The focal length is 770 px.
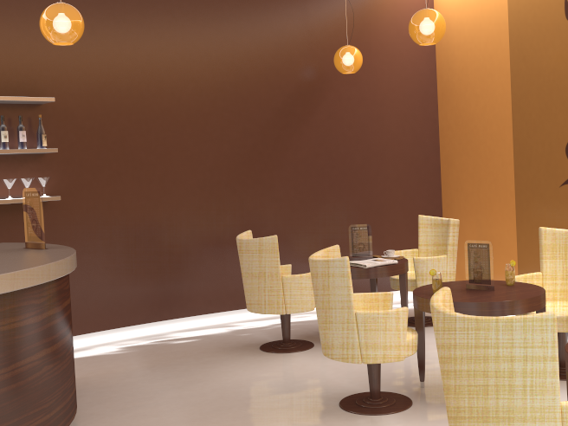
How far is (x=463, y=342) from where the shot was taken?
9.50 ft

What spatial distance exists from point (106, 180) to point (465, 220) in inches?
151

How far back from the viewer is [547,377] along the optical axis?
2.73m

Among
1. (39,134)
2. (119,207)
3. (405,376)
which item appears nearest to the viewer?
(405,376)

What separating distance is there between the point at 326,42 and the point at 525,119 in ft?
7.81

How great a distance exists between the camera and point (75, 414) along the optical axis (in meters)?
4.89

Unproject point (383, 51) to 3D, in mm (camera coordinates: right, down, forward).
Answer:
(1113, -1812, 8544)

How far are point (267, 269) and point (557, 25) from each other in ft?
10.7

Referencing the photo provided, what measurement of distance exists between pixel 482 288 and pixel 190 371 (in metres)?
2.41

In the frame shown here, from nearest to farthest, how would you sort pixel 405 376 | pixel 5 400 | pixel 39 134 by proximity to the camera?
pixel 5 400, pixel 405 376, pixel 39 134

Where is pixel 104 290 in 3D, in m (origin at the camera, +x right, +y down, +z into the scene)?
(-1.70, 0.73, 7.36)

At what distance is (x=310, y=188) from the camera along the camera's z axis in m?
8.34

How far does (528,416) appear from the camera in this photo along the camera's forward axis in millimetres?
2780

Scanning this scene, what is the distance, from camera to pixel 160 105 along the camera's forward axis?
762 cm

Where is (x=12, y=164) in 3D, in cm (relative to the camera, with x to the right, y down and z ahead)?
(-238, -43, 680)

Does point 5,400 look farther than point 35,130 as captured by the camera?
No

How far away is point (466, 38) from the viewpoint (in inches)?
317

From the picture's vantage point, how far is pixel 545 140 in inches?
269

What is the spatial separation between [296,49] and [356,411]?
4516 mm

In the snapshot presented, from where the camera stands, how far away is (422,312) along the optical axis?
5.28 meters

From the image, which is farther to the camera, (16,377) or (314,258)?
(314,258)

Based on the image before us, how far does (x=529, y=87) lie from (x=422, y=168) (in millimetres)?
1970

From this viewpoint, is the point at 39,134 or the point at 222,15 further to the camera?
the point at 222,15
